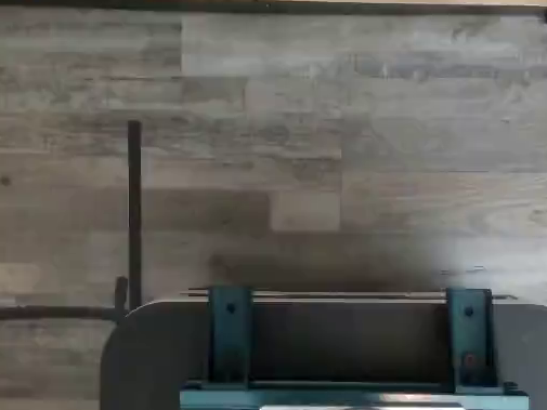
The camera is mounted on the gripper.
<question>Estimate, in the real 3D scene, the distance from pixel (x=219, y=267) to the floor at (x=378, y=148). A rough figure will do.</question>
<answer>303 millimeters.</answer>
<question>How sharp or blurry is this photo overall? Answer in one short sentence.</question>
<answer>The photo is somewhat soft and lacks fine detail.</answer>
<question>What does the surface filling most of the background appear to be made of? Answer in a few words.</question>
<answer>Wood or wood-look planks</answer>
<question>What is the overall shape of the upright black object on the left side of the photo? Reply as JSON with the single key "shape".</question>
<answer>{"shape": "long, thin straight bar"}</answer>
